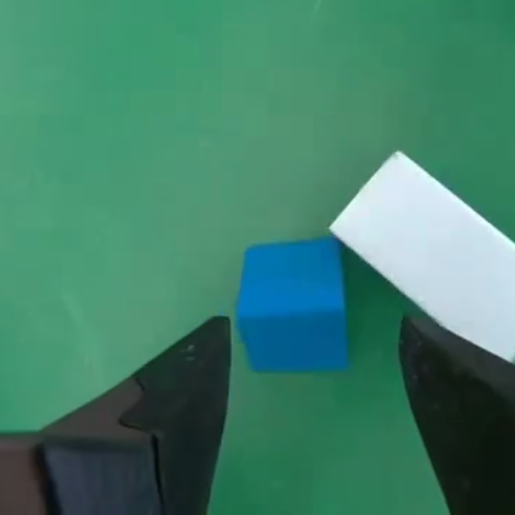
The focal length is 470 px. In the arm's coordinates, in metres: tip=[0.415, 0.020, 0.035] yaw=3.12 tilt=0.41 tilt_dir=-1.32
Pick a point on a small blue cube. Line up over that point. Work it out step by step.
Small blue cube: at (295, 303)
Spot straight below the gripper: (315, 337)
Error right in the picture ≈ -0.005 m
Error up in the picture ≈ 0.009 m
Picture right, in the arm's axes = (cos(yaw), sin(yaw)) = (cos(3.12), sin(3.12)) = (-1.000, 0.022)
Picture up, in the arm's axes = (-sin(yaw), cos(yaw)) = (-0.022, -1.000)
Move = error right × picture right + error up × picture up = -0.005 × (-1.000, 0.022) + 0.009 × (-0.022, -1.000) = (0.005, -0.009) m
Target = tip + move = (0.415, 0.020) + (0.005, -0.009) = (0.420, 0.011) m
Distance to move = √(0.005² + (-0.009)²) = 0.010 m
Lined up before the move (within 0.02 m)? 0.010 < 0.02, so yes
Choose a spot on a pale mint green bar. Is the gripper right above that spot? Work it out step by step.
Pale mint green bar: at (449, 276)
Spot straight below the gripper: (315, 337)
Error right in the picture ≈ 0.038 m
Error up in the picture ≈ 0.016 m
Picture right, in the arm's axes = (cos(yaw), sin(yaw)) = (cos(3.12), sin(3.12)) = (-1.000, 0.022)
Picture up, in the arm's axes = (-sin(yaw), cos(yaw)) = (-0.022, -1.000)
Move = error right × picture right + error up × picture up = 0.038 × (-1.000, 0.022) + 0.016 × (-0.022, -1.000) = (-0.038, -0.015) m
Target = tip + move = (0.415, 0.020) + (-0.038, -0.015) = (0.377, 0.005) m
Distance to move = √((-0.038)² + (-0.015)²) = 0.041 m
Lined up (within 0.02 m)? 0.041 ≥ 0.02, so no
